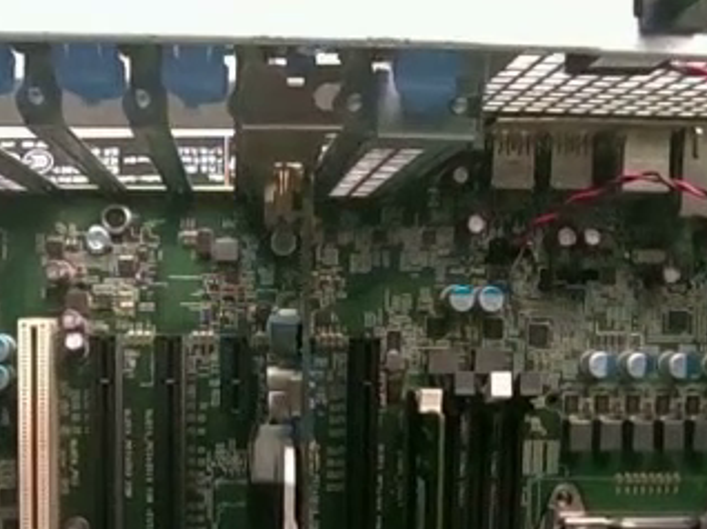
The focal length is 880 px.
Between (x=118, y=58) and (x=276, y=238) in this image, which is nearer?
(x=118, y=58)

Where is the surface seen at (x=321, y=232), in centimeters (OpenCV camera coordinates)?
(-1.1, -1.0, 28.2)

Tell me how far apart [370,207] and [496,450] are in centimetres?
8.7

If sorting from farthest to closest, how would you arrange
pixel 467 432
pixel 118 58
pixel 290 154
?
pixel 467 432
pixel 290 154
pixel 118 58

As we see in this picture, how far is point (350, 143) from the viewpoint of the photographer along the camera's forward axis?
7.37 inches

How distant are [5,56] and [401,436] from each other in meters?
0.174

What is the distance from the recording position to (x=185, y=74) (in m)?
0.159

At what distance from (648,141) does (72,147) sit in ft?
0.540

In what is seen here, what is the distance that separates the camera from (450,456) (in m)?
0.277

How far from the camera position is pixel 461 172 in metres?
0.277

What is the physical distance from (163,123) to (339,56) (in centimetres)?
3.6

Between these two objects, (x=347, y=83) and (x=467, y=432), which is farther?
(x=467, y=432)

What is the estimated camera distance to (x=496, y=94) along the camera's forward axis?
234 mm

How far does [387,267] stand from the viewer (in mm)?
284

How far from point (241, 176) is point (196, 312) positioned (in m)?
0.063

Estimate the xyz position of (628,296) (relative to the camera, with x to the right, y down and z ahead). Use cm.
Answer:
(8.8, 1.1, 29.4)

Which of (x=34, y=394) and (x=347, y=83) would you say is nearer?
(x=347, y=83)

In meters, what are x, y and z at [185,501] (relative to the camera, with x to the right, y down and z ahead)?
(-0.054, 0.076, 0.272)

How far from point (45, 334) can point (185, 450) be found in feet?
0.188

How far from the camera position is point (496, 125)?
0.874 feet

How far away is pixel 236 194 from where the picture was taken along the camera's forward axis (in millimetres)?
279

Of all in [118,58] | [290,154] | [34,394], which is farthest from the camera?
[34,394]

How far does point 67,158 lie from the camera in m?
0.211
